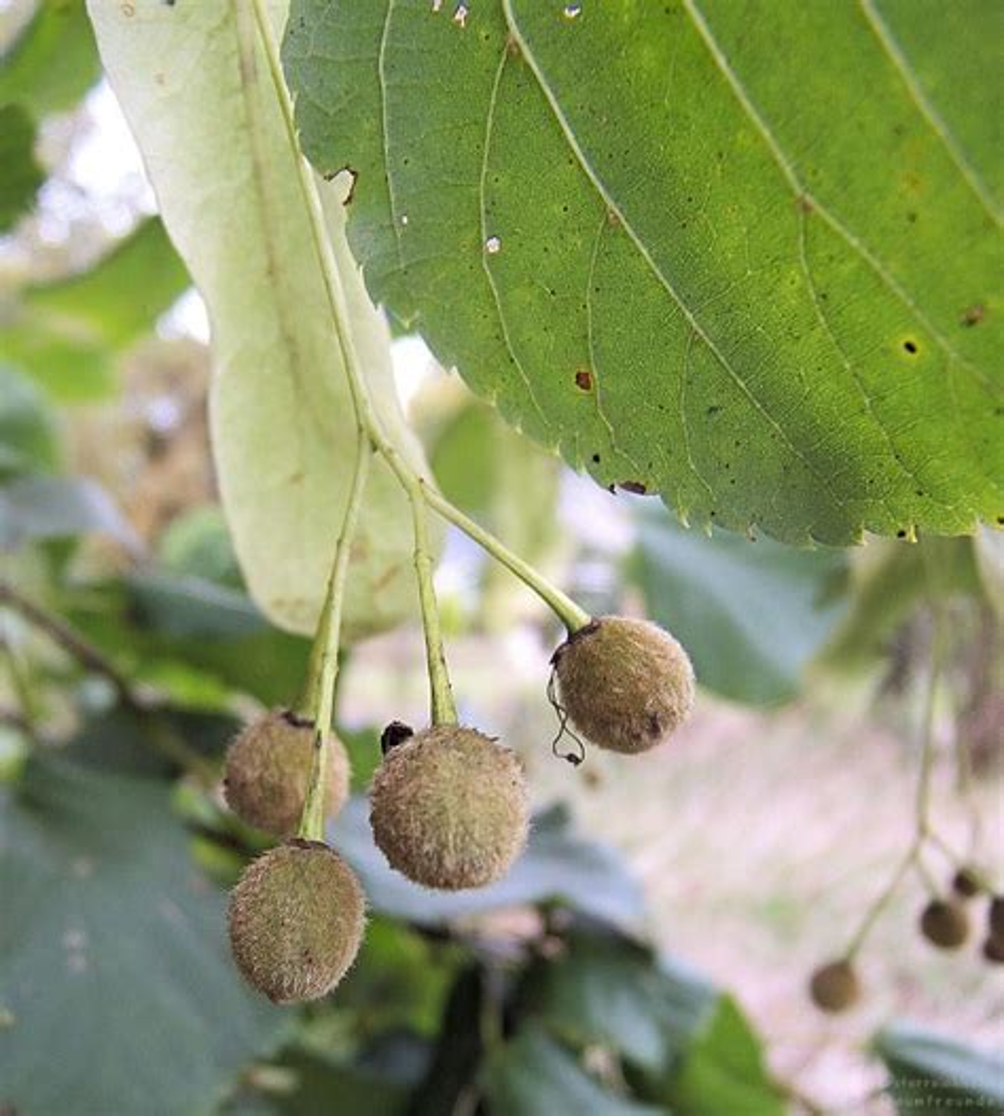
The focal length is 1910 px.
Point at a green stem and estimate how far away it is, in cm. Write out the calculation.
Position in the image: (329, 651)
Edge pixels: (303, 837), (363, 435)
Apparent span = √((363 - 303)² + (837 - 435)²) = 406 px
Actual span ≈ 2.3 cm
Depth = focal length · actual span / apparent span = 1910 · 2.3 / 406 = 10.8 cm
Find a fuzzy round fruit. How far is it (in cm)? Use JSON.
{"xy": [450, 807], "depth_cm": 10.3}
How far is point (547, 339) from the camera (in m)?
0.112
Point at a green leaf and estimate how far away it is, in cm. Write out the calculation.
Position in the image: (522, 886)
Edge pixels: (329, 839), (636, 886)
Apparent span = √((636 - 329)² + (886 - 839)²) = 311 px
Actual span ≈ 3.3 cm
Depth = focal length · actual span / apparent span = 1910 · 3.3 / 311 = 20.3 cm
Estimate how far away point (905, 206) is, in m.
0.095
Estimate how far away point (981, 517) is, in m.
0.105
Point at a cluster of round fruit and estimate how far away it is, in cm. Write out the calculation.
Position in the image: (420, 803)
Edge pixels: (229, 918), (683, 651)
Apparent span = √((683 - 229)² + (918 - 651)²) = 527 px
Actual span ≈ 2.9 cm
Depth = focal length · actual span / apparent span = 1910 · 2.9 / 527 = 10.5 cm
